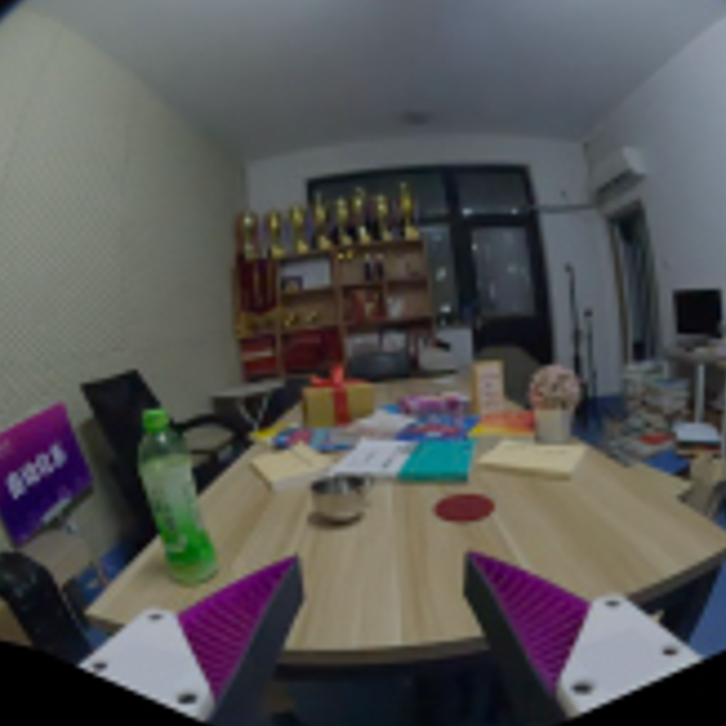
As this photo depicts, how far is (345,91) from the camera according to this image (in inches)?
101.08

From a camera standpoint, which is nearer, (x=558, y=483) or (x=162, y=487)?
(x=162, y=487)

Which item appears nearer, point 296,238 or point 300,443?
point 300,443

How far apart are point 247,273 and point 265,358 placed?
81.7 cm

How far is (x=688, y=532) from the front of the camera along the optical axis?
329 millimetres

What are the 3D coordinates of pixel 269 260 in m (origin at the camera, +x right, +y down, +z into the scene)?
(-0.878, -0.973, 3.503)

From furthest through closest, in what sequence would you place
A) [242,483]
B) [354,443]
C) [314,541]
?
1. [354,443]
2. [242,483]
3. [314,541]

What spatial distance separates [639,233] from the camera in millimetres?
3045

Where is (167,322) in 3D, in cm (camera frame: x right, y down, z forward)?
(-130.1, -29.6, 234.9)

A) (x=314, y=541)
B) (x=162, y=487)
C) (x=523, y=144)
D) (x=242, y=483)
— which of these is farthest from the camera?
(x=523, y=144)

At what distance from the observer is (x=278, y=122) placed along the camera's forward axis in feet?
9.545

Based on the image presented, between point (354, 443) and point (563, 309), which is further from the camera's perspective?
point (563, 309)

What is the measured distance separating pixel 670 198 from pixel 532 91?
1.481 m

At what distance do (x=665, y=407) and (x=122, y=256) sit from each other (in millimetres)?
3322

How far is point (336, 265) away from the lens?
3.546 m

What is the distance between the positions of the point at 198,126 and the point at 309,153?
1332mm

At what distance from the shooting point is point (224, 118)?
2605 mm

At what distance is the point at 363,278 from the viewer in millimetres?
3592

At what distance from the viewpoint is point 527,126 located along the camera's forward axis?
3.231m

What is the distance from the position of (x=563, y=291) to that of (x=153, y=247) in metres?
3.719

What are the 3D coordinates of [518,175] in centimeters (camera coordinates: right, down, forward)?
(161.3, -205.7, 358.2)

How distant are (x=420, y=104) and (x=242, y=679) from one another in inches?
146.67

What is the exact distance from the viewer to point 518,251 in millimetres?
3651
